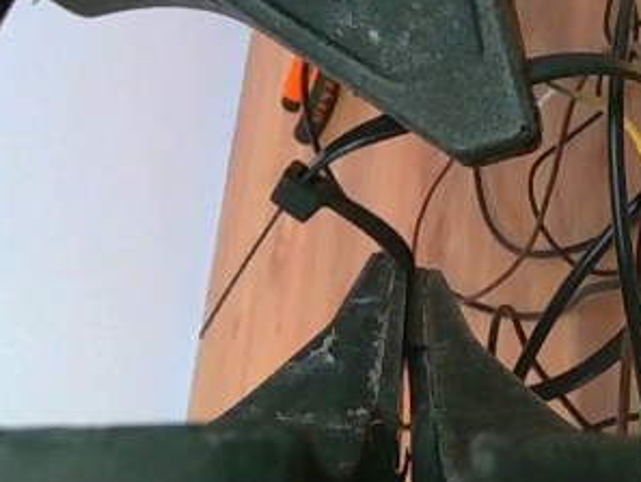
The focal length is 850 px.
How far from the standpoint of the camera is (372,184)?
419mm

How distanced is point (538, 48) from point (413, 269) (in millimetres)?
192

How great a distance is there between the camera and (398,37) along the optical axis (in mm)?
123

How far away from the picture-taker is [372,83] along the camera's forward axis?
124mm

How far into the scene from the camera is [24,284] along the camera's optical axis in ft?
2.106

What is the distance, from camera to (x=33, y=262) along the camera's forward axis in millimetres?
648

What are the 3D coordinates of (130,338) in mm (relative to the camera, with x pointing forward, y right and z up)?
(661, -142, -72)

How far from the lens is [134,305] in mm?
669

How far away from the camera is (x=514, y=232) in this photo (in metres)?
0.294

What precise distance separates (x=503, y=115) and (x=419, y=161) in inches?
10.36

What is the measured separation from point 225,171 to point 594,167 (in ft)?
1.640

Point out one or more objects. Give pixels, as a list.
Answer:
- zip tie [303,193]

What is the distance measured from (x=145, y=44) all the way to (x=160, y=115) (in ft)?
0.217

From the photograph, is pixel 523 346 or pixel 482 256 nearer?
pixel 523 346

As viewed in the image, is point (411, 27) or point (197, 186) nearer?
point (411, 27)

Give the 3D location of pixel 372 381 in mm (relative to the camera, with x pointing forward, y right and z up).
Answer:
(92, 6, -15)

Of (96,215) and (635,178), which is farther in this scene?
(96,215)

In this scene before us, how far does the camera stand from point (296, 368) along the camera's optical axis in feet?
0.319
